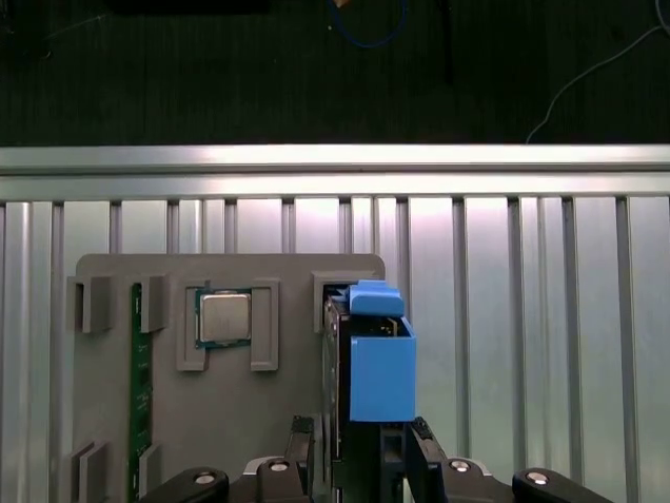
what is the distance from camera to the processor chip near 224,317 minus the distance to the disk near 376,362
(a) 9.2 centimetres
(b) 13.8 centimetres
(b) 13.8 centimetres
I'd like the distance from the camera to the point at 282,33.
(a) 176.7 centimetres
(b) 277.6 centimetres
(c) 112.5 centimetres
(d) 71.6 centimetres
(c) 112.5 centimetres
What is the depth value of the green memory stick near 136,389?
(a) 46.4 centimetres
(b) 7.5 centimetres
(c) 25.2 centimetres
(d) 13.7 centimetres
(c) 25.2 centimetres
Give an estimate of the distance between the point at 44,290 and the green memory stick near 136,389.
(a) 4.6 centimetres
(b) 9.9 centimetres
(b) 9.9 centimetres
20 centimetres — is the point at 642,259 closer than that to the camera?
(a) No
(b) Yes
(a) No
